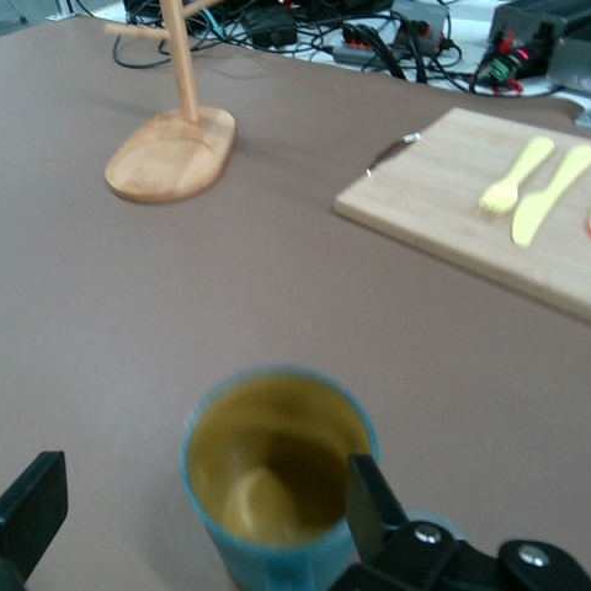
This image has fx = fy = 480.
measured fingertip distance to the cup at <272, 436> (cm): 9.9
